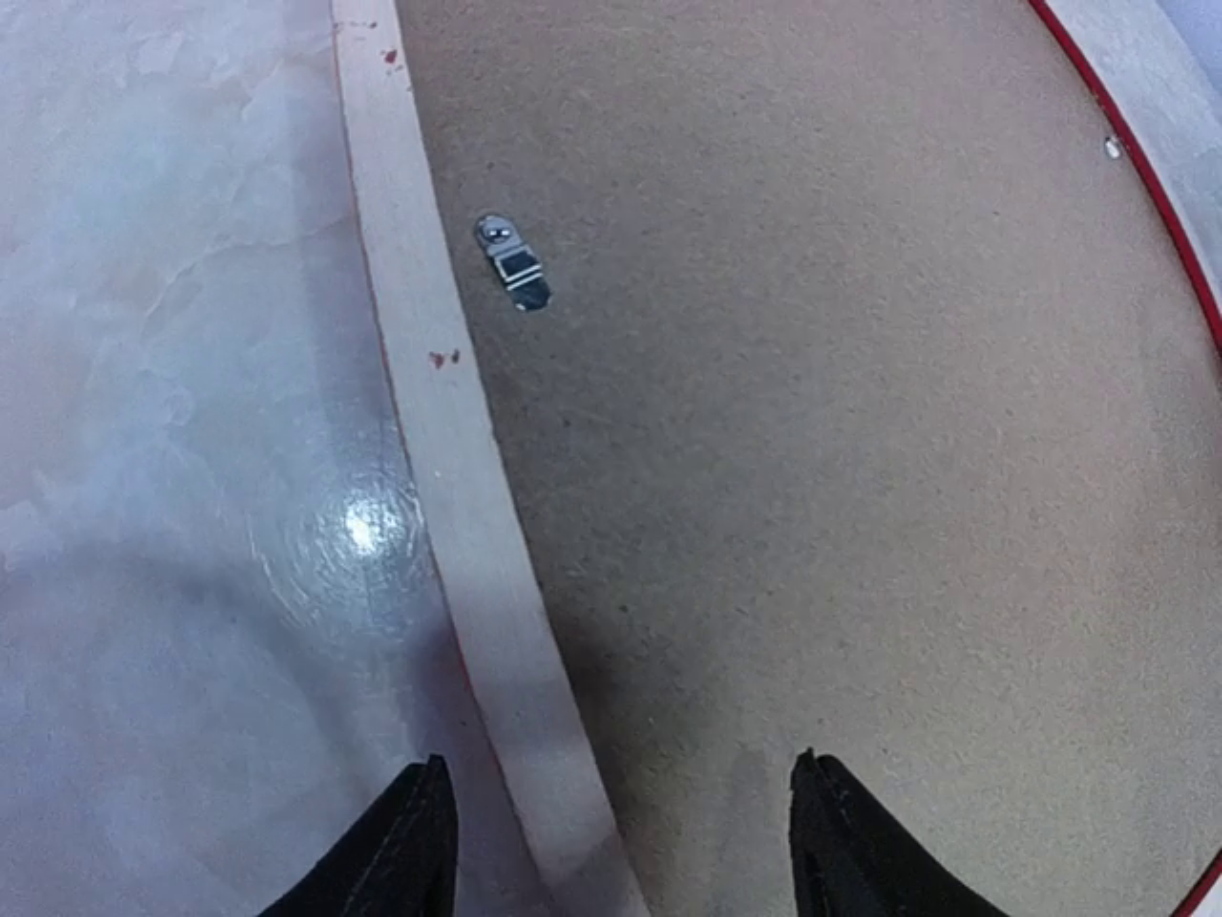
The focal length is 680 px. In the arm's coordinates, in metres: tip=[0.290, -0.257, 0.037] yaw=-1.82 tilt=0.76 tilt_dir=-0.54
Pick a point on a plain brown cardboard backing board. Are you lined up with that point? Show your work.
Plain brown cardboard backing board: pixel (860, 409)
Going straight down, the gripper lands at: (595, 773)
Gap right in the image ~ 0.063 m
Gap up in the image ~ 0.073 m
Image right, in the arm's axes = (cos(yaw), sin(yaw)) = (cos(-1.82), sin(-1.82)) = (-0.247, -0.969)
Image up, in the arm's axes = (-sin(yaw), cos(yaw)) = (0.969, -0.247)
Move = gap right * image right + gap up * image up = 0.063 * (-0.247, -0.969) + 0.073 * (0.969, -0.247) = (0.055, -0.079) m
Target = tip + move = (0.290, -0.257) + (0.055, -0.079) = (0.345, -0.336) m
Length of the move = sqrt(0.055**2 + (-0.079)**2) = 0.096 m
Lined up (within 0.02 m)? 0.096 >= 0.02, so no
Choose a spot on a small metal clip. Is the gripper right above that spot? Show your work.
Small metal clip: pixel (520, 268)
Going straight down, the gripper lands at: (595, 773)
Gap right in the image ~ -0.014 m
Gap up in the image ~ 0.100 m
Image right, in the arm's axes = (cos(yaw), sin(yaw)) = (cos(-1.82), sin(-1.82)) = (-0.247, -0.969)
Image up, in the arm's axes = (-sin(yaw), cos(yaw)) = (0.969, -0.247)
Move = gap right * image right + gap up * image up = -0.014 * (-0.247, -0.969) + 0.100 * (0.969, -0.247) = (0.100, -0.011) m
Target = tip + move = (0.290, -0.257) + (0.100, -0.011) = (0.390, -0.268) m
Length of the move = sqrt(0.100**2 + (-0.011)**2) = 0.101 m
Lined up (within 0.02 m)? 0.101 >= 0.02, so no
